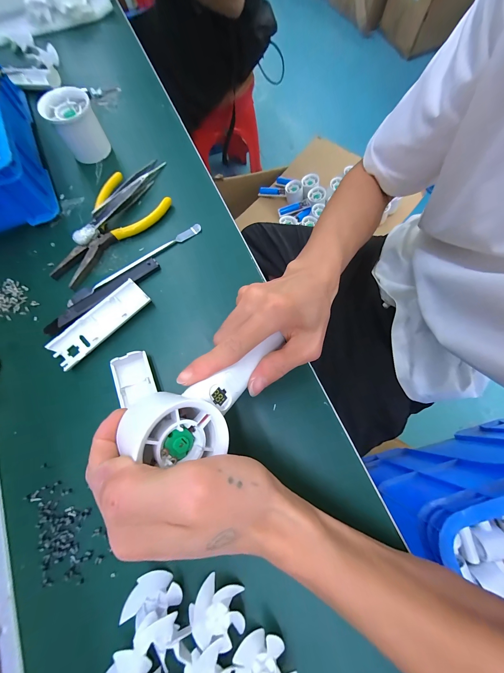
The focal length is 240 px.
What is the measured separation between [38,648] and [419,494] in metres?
0.478

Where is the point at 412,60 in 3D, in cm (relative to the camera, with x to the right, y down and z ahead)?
(100.6, -172.4, 149.2)

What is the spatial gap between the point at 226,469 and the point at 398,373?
1.175 ft

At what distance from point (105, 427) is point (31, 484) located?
126 millimetres

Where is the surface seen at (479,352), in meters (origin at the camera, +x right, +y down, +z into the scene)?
(0.203, 0.014, 0.213)

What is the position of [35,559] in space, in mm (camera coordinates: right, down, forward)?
(-174, 179, 192)

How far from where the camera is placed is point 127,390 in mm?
226

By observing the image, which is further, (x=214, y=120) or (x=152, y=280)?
(x=214, y=120)

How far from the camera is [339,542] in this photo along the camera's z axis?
0.144 metres

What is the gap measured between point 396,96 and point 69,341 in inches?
94.86

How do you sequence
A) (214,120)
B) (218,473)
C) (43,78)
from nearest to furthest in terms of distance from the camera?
1. (218,473)
2. (43,78)
3. (214,120)

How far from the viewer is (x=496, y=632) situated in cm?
13.5

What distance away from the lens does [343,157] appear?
919 millimetres

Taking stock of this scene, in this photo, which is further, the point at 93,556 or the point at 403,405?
the point at 403,405

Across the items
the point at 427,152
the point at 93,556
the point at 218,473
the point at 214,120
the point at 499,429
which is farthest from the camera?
the point at 214,120

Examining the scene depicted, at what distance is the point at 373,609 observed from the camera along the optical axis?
0.430ft

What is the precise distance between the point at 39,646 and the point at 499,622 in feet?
1.038

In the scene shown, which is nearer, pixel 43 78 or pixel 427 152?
pixel 427 152

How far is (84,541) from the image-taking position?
196 mm

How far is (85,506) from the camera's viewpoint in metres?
0.203

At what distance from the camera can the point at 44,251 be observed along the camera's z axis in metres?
0.277

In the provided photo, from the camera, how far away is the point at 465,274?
229 millimetres

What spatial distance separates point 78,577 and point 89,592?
0.014 meters
